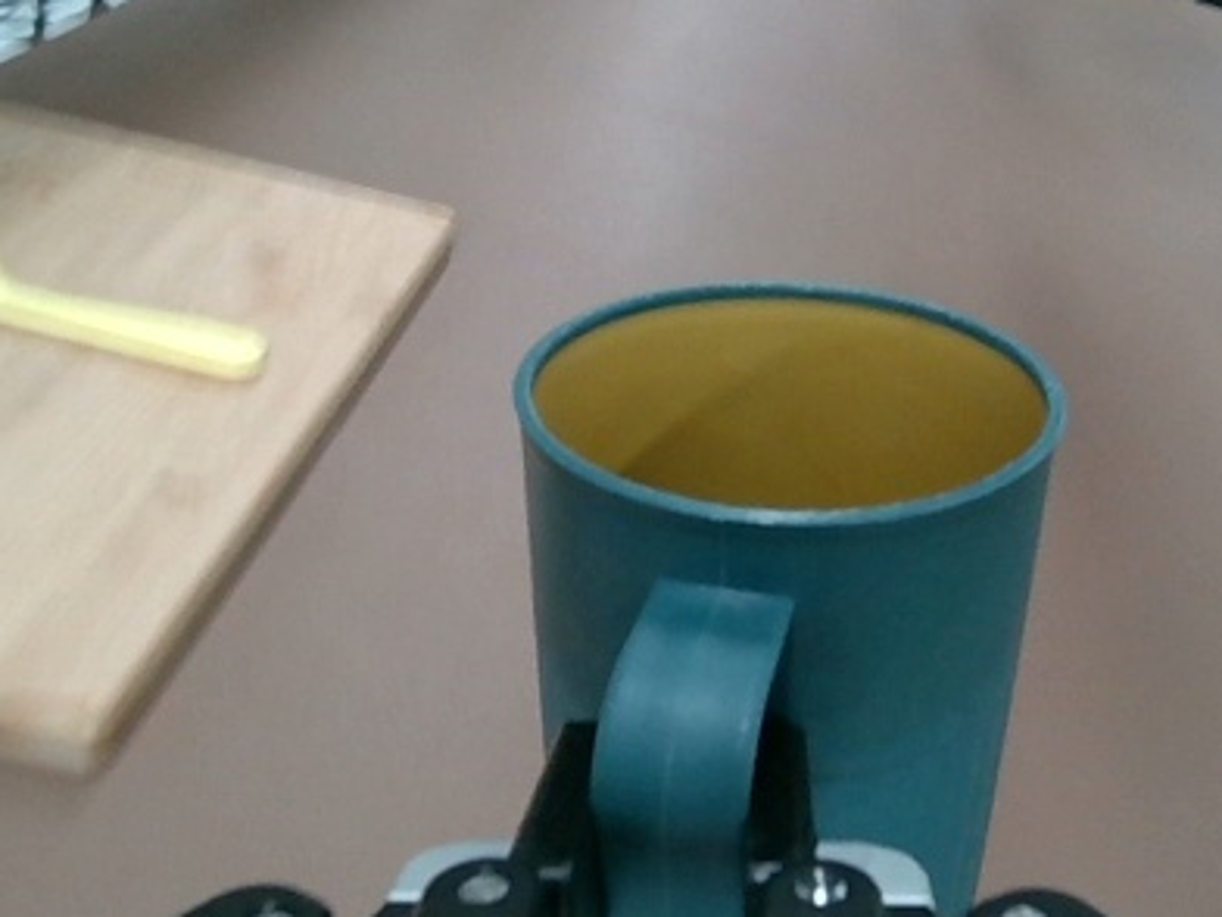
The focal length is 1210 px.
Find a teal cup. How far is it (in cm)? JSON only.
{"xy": [790, 478], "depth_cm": 21.8}
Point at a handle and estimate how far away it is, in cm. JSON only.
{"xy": [699, 659], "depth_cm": 14.2}
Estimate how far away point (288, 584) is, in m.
0.410
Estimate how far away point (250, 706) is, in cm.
36.8
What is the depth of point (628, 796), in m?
0.136
